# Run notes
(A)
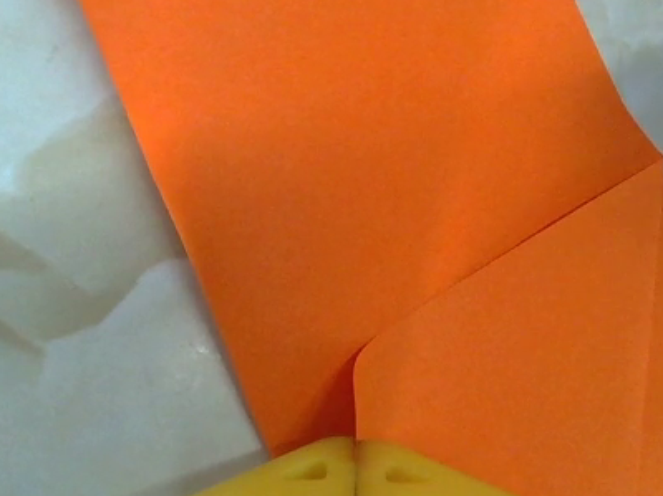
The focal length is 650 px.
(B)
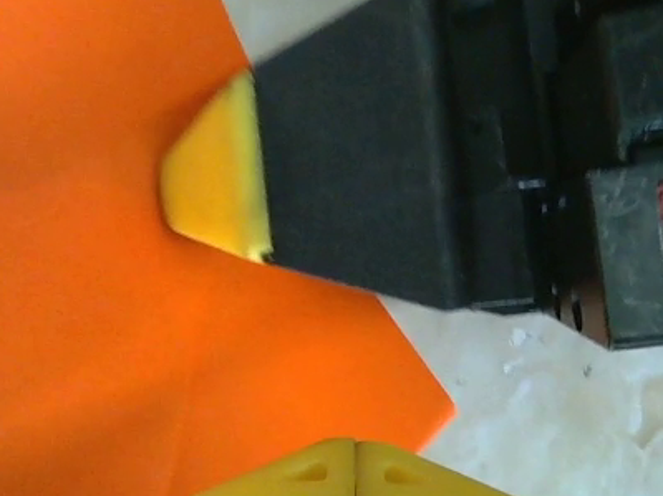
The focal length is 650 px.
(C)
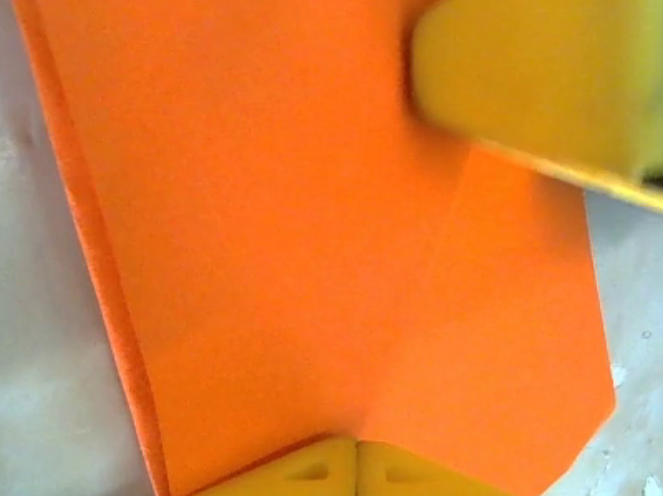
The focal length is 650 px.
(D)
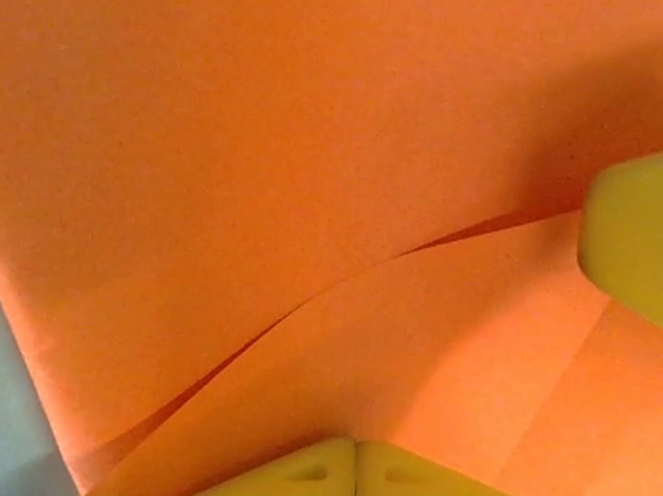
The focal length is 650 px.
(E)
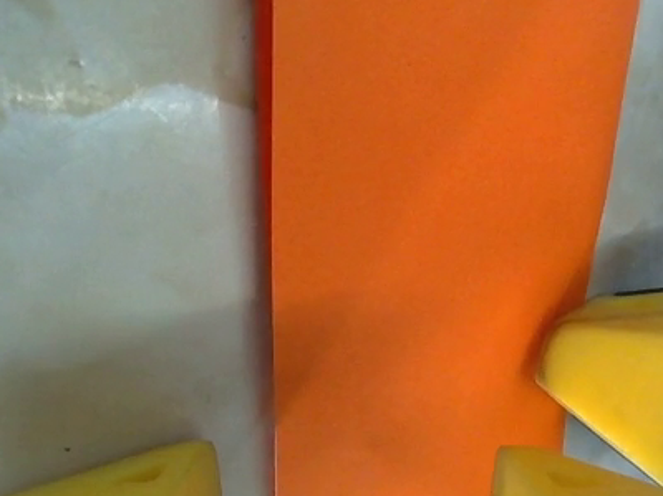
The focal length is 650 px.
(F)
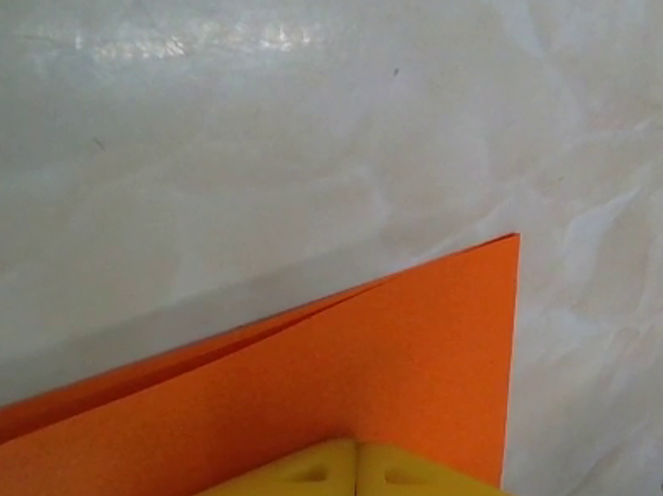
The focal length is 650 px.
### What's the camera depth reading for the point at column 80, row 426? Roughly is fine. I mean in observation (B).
The point at column 80, row 426 sits about 13 cm away.

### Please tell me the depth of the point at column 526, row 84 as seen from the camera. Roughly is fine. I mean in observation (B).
Approximately 11 cm.

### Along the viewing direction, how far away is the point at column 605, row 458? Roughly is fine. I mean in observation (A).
Around 11 cm.

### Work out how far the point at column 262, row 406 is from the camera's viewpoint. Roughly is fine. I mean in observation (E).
Somewhere near 10 cm.

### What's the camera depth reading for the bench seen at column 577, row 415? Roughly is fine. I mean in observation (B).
The depth is 24 cm.

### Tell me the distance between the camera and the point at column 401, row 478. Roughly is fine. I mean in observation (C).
Estimated at 8 cm.

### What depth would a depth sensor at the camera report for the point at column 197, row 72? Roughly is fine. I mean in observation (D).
Close to 7 cm.

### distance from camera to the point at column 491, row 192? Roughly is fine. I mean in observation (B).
Around 11 cm.

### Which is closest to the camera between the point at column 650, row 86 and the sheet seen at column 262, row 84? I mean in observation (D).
Closer: the sheet seen at column 262, row 84

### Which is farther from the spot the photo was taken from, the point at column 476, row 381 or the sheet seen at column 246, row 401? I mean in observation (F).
The point at column 476, row 381 is farther.

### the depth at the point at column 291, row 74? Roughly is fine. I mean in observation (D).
Roughly 8 cm.

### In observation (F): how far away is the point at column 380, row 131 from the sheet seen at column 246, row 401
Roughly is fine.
About 4 cm, straight-line.

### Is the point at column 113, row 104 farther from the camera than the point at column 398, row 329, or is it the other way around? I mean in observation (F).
Probably the point at column 398, row 329.

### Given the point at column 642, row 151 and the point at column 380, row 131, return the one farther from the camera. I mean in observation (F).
The point at column 642, row 151, I'd say.

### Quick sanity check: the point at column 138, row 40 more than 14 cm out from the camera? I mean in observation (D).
no

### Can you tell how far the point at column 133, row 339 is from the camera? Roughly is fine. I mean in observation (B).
14 cm, roughly.

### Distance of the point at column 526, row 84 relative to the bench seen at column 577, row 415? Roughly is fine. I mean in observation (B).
~16 cm

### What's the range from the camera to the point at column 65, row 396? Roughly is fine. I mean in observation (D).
About 7 cm.

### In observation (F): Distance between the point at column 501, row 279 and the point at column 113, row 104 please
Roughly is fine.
Best guess: 7 cm.

